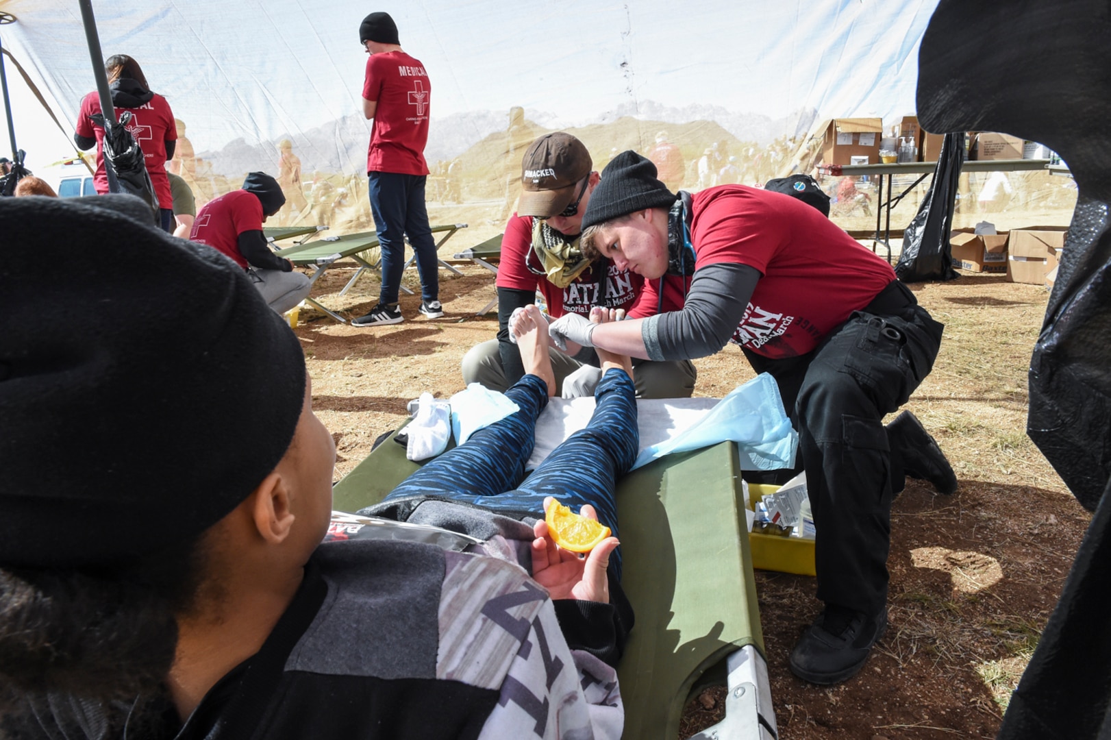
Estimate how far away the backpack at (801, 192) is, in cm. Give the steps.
Opposite edges: (766, 183), (829, 211)
True size ≈ 41.2 cm
Apparent size = √((829 - 766)² + (211 - 183)²) = 69 px
Focal length ≈ 710 px
Distance from the camera = focal length × true size / apparent size = 710 × 41.2 / 69 = 423.9 cm
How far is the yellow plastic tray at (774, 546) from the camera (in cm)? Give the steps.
Opposite edges: (776, 486), (776, 571)
True size ≈ 27.0 cm
Apparent size = 571 - 486 = 85 px
Distance from the camera = focal length × true size / apparent size = 710 × 27.0 / 85 = 225.5 cm
